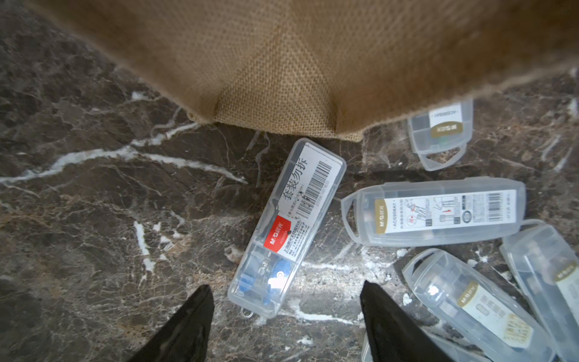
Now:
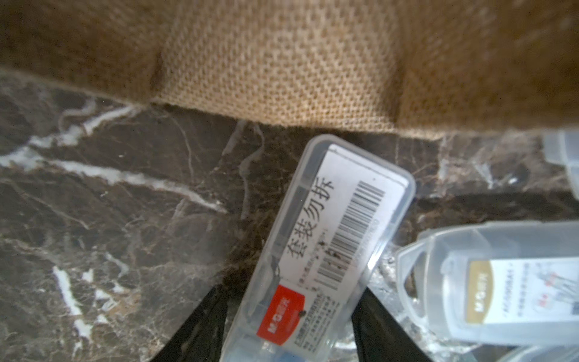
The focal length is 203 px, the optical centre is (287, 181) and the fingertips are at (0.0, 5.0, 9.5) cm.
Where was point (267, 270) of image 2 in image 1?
[271, 207]
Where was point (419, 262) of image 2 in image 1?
[353, 205]
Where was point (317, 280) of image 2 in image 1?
[297, 212]
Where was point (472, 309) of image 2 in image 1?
[378, 225]
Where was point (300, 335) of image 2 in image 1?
[287, 246]
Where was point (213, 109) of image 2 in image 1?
[245, 125]
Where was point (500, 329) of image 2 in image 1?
[393, 236]
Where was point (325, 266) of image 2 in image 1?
[302, 205]
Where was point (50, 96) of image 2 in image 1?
[147, 117]
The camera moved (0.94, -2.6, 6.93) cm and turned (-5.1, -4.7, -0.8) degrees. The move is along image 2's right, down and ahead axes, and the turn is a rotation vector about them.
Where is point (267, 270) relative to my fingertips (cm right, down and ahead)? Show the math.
Match in image 1: (271, 207)
Lens distortion: small
With the camera's turn undone = (271, 207) rotated by (5.1, 4.7, 0.8) degrees = (288, 189)
Disparity in y = 189 - 270 = -81 px
Pixels from centre = 189 - 181 = 8 px
Depth = (focal length * move down - pixels from centre * move ahead) / disparity = (203 * (-2.6) - 8 * 6.93) / (-81) = (-527.8 - 55.44) / (-81) = -583.24 / (-81) = 7.2 cm
Right of the camera ~ -0.7 cm
Down from the camera ~ 3.0 cm
From the fingertips = (right, down, depth) - fingertips = (-0.7, 3.0, 7.2) - (0.0, 5.0, 9.5) = (-0.7, -2.0, -2.3) cm
Between the fingers? no
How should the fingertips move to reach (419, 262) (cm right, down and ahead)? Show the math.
Match in image 1: (353, 205)
Lens distortion: small
With the camera's turn undone = (353, 205) rotated by (5.1, 4.7, 0.8) degrees = (371, 188)
Disparity in y = 188 - 262 = -74 px
Pixels from centre = 188 - 181 = 7 px
Depth = (focal length * move down - pixels from centre * move ahead) / disparity = (203 * (-2.6) - 7 * 6.93) / (-74) = (-527.8 - 48.51) / (-74) = -576.31 / (-74) = 7.8 cm
Right of the camera ~ 5.1 cm
Down from the camera ~ 2.9 cm
From the fingertips = (right, down, depth) - fingertips = (5.1, 2.9, 7.8) - (0.0, 5.0, 9.5) = (5.1, -2.1, -1.7) cm
Between the fingers? no
